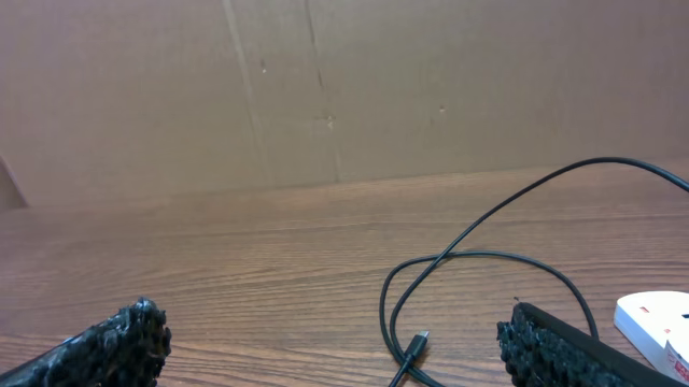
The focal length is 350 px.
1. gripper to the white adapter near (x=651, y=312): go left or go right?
right
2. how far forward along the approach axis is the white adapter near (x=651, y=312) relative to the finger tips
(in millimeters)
133 millimeters
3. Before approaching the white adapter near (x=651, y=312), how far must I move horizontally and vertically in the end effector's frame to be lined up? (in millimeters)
237 millimeters to the right, 123 millimeters down
